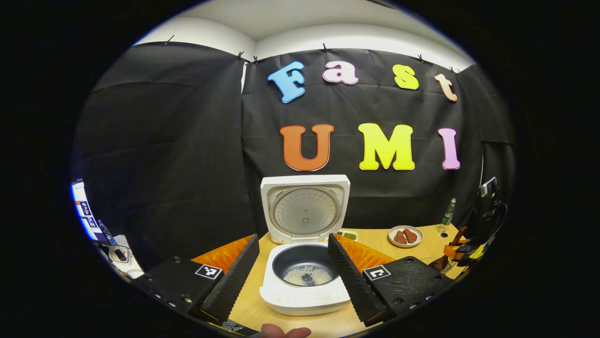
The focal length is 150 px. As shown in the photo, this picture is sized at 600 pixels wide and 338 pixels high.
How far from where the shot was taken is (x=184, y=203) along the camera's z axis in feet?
1.884

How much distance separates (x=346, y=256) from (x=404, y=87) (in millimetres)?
994

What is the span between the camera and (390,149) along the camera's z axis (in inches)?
27.56

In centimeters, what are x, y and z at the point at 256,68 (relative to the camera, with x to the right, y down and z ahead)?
(-31.8, -85.4, 82.5)

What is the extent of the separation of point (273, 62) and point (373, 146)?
926 mm

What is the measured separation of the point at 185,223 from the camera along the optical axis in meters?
0.562

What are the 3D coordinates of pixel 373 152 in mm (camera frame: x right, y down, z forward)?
(401, -113, 733)

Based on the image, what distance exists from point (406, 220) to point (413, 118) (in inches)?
27.07

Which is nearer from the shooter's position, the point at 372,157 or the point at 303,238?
the point at 303,238

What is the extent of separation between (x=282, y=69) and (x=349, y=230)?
1189 millimetres

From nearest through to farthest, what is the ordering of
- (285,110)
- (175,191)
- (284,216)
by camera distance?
(284,216) → (175,191) → (285,110)

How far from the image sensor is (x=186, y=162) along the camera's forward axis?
59.1 cm

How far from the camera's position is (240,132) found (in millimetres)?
863

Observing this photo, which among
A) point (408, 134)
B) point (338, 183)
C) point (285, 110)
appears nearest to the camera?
point (338, 183)

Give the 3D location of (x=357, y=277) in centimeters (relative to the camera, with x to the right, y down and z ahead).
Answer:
(3.6, 7.6, 6.5)

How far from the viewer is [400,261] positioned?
0.215 ft

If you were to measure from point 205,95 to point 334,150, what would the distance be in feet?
2.730

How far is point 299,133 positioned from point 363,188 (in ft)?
1.663

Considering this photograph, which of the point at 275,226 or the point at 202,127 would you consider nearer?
the point at 275,226

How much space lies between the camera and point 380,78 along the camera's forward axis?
63.2cm

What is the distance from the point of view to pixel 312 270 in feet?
1.238

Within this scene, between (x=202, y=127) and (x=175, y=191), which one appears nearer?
(x=175, y=191)

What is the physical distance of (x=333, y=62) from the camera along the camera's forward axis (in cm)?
69.4
